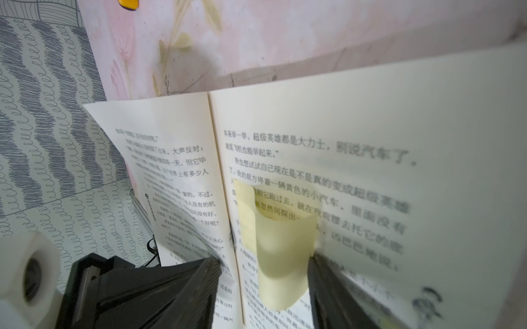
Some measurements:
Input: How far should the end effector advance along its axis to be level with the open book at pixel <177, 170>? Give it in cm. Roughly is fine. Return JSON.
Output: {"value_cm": 5}
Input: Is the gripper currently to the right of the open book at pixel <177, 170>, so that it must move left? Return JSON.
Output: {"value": true}
